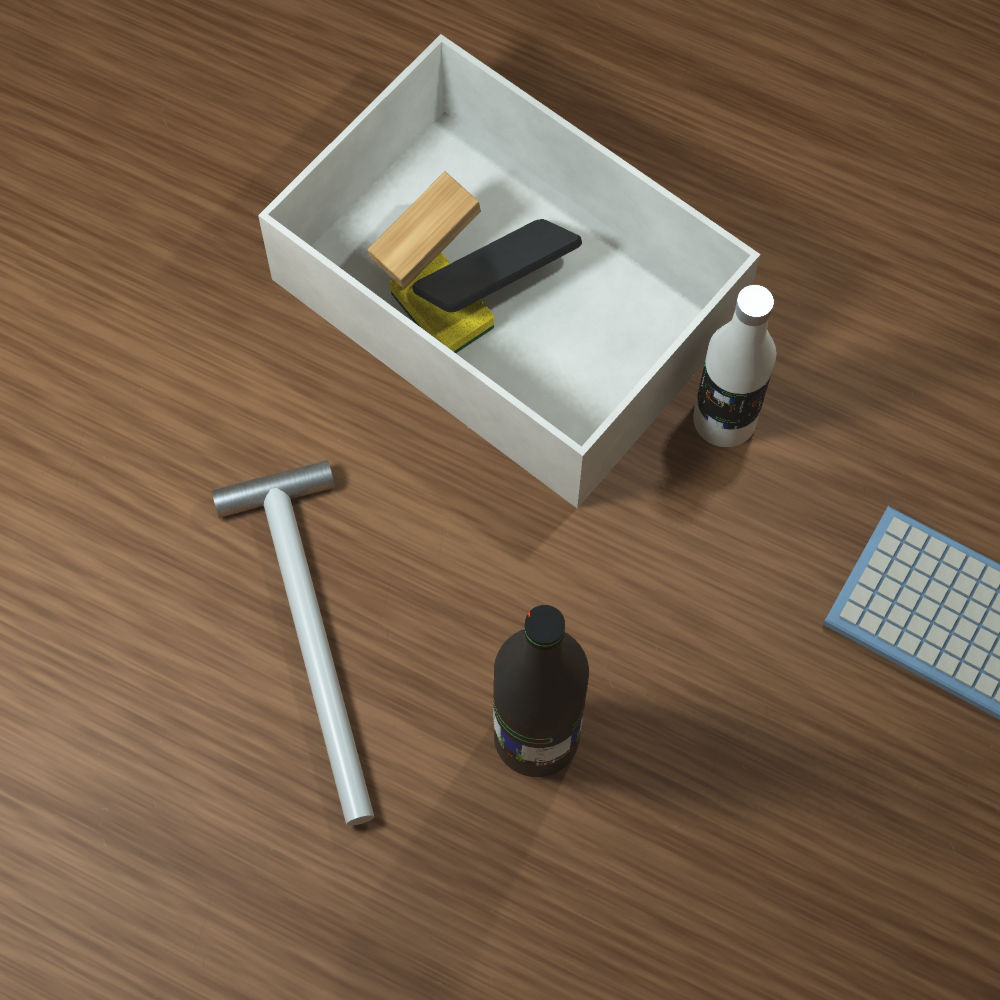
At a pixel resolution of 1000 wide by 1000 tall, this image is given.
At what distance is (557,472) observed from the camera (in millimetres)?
1748

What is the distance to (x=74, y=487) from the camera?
1792mm

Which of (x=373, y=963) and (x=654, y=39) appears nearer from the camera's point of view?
(x=373, y=963)

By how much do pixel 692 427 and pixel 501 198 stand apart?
30.7cm

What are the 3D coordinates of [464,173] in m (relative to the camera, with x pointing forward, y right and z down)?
(1.921, -0.035, -0.326)

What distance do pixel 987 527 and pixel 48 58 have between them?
1.05 metres

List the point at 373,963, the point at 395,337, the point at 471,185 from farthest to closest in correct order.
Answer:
the point at 471,185, the point at 395,337, the point at 373,963

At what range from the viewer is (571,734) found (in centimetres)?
160.0

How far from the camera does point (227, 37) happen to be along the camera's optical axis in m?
1.99

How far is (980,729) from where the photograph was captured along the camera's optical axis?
170.5cm

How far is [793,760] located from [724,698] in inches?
3.19

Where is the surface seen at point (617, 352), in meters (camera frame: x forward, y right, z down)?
(1.844, 0.112, -0.141)

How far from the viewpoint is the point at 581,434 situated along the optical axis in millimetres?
1811

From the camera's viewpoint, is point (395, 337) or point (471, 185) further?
point (471, 185)

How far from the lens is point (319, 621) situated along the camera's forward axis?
172.0 cm

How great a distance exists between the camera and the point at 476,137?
1.94m

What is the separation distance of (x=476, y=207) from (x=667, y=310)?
21.0 cm
